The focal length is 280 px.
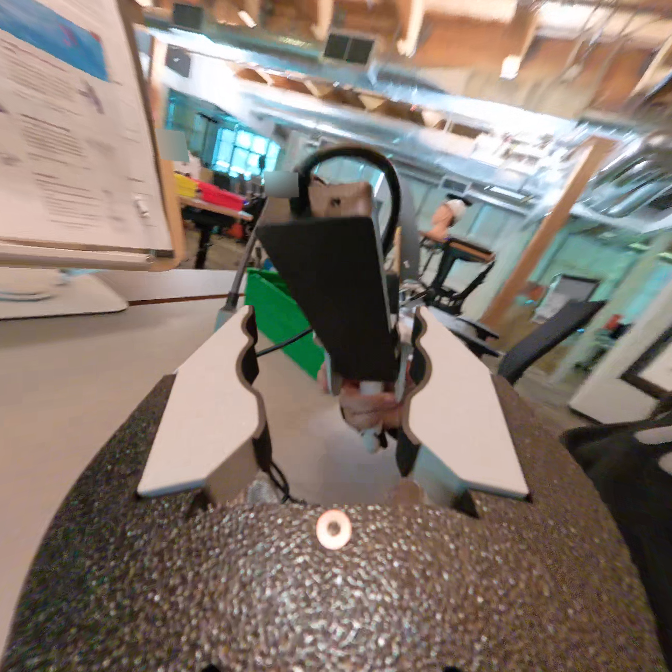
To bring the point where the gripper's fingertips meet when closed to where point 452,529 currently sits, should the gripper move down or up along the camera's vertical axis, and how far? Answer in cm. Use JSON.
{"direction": "down", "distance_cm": 4.9}

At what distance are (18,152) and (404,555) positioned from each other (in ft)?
1.646

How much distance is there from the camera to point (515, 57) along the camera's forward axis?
2.845 meters

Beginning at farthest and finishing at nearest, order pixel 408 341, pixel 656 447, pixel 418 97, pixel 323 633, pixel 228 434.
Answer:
pixel 418 97 → pixel 656 447 → pixel 408 341 → pixel 228 434 → pixel 323 633

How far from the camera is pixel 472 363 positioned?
0.314 ft

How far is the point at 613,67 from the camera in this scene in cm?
283.8

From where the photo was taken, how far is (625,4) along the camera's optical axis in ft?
6.921

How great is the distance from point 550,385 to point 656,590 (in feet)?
16.768

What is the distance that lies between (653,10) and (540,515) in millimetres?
3945

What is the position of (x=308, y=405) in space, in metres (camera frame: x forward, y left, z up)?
(0.416, 0.040, -0.103)

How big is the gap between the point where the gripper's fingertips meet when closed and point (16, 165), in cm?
41.5

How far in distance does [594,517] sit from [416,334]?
76mm

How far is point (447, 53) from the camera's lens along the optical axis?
3.391 metres

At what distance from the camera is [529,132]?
3.145m

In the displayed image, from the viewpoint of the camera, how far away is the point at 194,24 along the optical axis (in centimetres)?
397.8

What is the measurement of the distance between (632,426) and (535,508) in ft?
1.465

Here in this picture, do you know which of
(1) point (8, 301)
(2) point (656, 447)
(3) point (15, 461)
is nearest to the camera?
(3) point (15, 461)

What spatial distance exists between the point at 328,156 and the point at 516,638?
13.0 cm

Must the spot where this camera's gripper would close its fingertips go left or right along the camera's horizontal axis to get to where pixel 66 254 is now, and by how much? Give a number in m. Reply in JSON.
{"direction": "left", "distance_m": 0.314}

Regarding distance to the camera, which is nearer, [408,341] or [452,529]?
[452,529]

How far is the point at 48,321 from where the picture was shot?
0.376 metres

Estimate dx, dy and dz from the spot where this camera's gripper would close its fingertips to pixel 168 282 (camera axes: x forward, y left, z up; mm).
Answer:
(482, 376, 105)

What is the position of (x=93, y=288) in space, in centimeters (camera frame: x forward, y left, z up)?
(48.6, 41.7, 8.1)

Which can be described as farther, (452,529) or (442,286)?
(442,286)

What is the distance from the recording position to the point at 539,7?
7.958 feet

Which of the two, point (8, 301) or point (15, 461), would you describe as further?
point (8, 301)

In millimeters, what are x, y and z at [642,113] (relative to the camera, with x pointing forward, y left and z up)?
(2553, -2778, 2011)
